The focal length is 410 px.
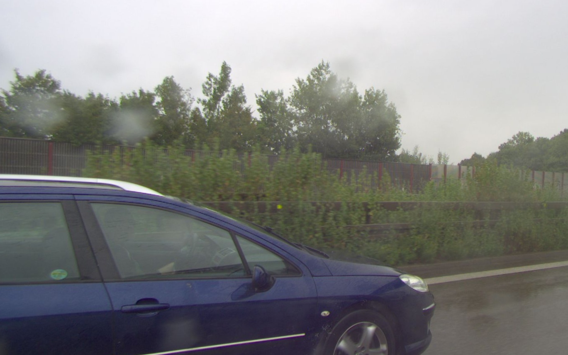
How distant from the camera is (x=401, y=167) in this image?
36746 millimetres

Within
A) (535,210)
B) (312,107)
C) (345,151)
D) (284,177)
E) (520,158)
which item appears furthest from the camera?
(345,151)

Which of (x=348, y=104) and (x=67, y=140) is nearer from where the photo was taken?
(x=67, y=140)

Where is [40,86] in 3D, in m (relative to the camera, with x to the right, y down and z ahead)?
(-15.34, -5.54, 27.81)

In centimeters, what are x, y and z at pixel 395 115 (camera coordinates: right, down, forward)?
(1029, -556, 3693)

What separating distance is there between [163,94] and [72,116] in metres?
6.13

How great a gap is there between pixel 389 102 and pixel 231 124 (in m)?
14.7

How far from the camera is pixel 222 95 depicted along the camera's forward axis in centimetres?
3286

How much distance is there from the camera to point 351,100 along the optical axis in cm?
3268

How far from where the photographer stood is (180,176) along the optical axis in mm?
6572

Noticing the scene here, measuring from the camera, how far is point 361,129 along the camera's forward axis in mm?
41277

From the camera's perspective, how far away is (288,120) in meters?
34.0

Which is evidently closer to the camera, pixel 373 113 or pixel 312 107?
pixel 312 107

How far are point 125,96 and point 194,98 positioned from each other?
499 centimetres

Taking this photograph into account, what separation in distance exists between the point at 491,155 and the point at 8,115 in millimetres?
25891

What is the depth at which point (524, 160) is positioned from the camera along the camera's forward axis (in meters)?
9.75

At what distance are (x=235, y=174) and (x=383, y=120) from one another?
101 ft

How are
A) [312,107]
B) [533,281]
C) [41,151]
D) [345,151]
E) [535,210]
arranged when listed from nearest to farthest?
1. [533,281]
2. [535,210]
3. [41,151]
4. [312,107]
5. [345,151]

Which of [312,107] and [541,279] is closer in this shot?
[541,279]

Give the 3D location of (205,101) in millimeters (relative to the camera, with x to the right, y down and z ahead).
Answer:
(-6066, -5677, 32893)

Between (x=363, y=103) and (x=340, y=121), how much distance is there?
5.11 meters

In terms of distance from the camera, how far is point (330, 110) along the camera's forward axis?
112ft

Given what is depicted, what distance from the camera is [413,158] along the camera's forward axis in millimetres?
40736
